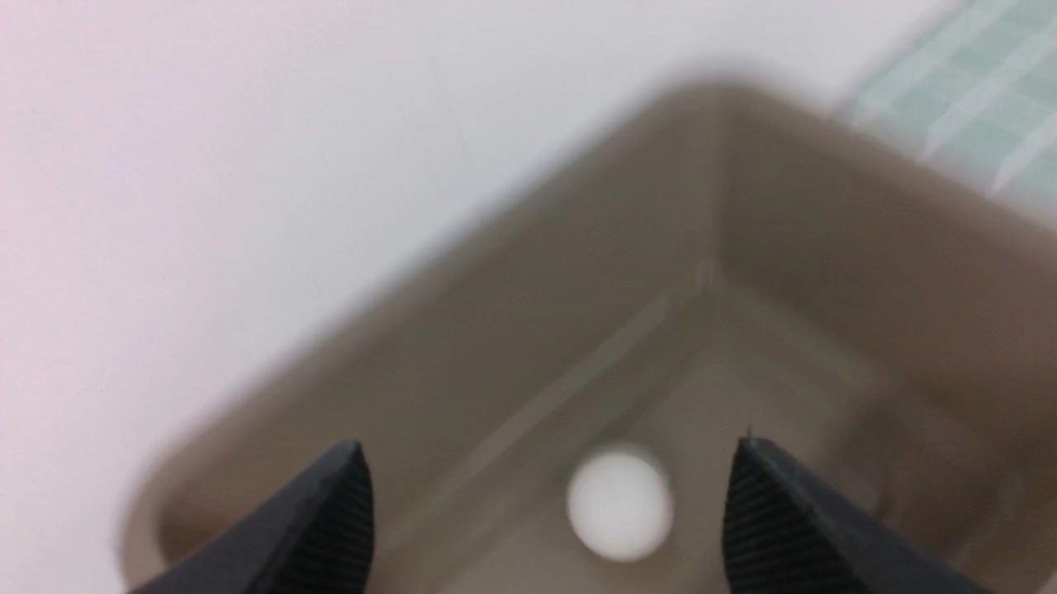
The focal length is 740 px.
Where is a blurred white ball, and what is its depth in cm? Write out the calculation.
Location: (618, 503)
Opposite edges: (581, 463), (662, 543)
Span in the image = √((662 - 581)² + (543 - 463)²) = 114 px
Real span ≈ 4.2 cm
Distance from the camera = focal length · real span / span in the image = 740 · 4.2 / 114 = 27.3 cm
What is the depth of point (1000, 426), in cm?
27.4
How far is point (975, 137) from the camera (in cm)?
36.0
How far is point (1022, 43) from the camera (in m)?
0.390
